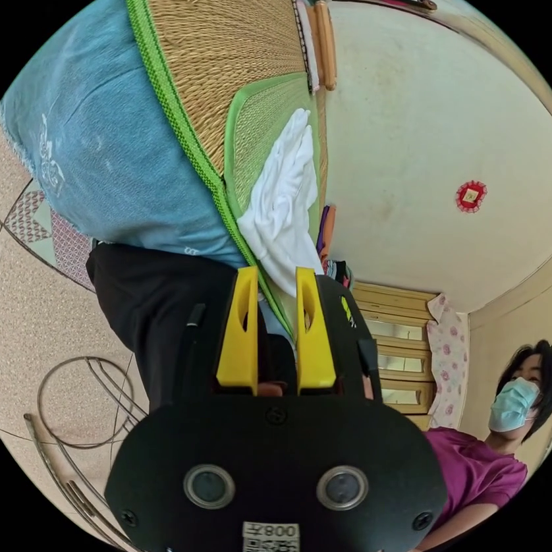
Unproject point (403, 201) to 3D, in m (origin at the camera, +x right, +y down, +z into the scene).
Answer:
(1.112, -0.647, 1.307)

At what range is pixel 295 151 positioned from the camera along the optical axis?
34.3cm

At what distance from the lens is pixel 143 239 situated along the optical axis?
25.0 cm

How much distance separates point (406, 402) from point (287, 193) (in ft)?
9.369

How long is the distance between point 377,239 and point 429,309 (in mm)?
1464

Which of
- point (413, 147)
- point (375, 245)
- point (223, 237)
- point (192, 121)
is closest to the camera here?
point (192, 121)

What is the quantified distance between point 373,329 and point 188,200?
8.434ft

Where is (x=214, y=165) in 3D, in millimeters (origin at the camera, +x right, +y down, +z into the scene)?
(-59, -106, 153)

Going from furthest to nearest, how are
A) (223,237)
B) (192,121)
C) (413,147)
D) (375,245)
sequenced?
(375,245) → (413,147) → (223,237) → (192,121)

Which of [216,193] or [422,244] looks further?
[422,244]

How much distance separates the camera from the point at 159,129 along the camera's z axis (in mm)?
99

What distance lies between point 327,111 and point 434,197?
1116 millimetres

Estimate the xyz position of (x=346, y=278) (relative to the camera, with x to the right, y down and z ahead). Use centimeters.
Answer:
(83.5, 2.8, 211.0)

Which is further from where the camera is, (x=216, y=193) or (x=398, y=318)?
(x=398, y=318)

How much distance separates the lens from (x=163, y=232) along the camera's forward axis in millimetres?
209

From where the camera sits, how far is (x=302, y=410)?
0.048m

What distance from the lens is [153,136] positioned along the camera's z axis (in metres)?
0.102

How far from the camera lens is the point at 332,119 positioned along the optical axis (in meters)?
0.947

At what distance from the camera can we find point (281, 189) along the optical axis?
0.294 meters

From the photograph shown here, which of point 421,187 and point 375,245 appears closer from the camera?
point 421,187

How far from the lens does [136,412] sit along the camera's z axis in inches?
27.53

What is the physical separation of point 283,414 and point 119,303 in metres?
0.331

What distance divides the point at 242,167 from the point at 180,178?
8.4 cm
